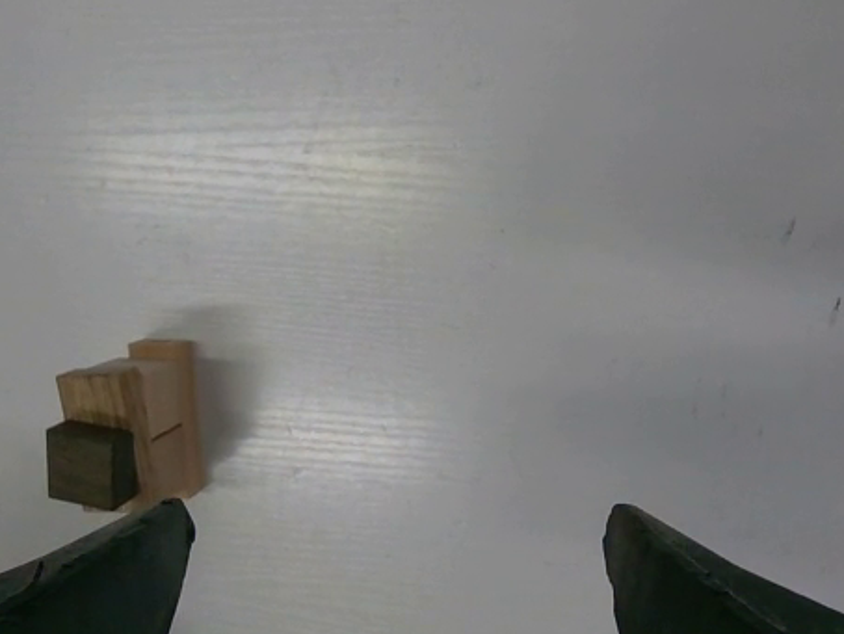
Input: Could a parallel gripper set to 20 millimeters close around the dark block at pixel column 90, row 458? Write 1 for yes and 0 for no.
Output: 0
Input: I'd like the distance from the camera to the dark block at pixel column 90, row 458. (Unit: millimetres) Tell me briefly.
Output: I'd say 283 millimeters.
